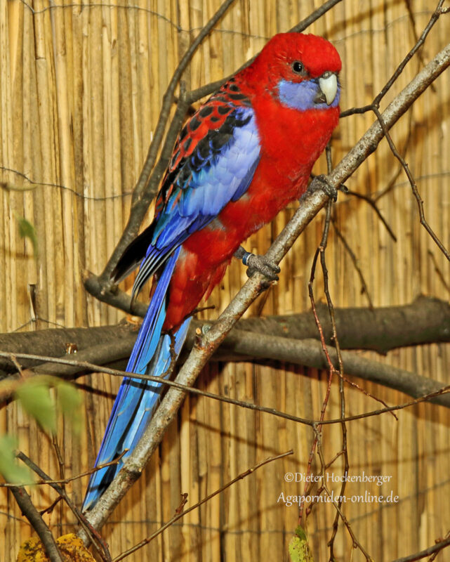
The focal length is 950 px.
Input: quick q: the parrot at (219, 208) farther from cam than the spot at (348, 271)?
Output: nope
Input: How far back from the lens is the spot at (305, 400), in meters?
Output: 0.757
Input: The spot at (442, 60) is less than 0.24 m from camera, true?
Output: nope
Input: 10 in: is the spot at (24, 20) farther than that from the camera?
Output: yep
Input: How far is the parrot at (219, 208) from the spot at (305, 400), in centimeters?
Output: 20.7
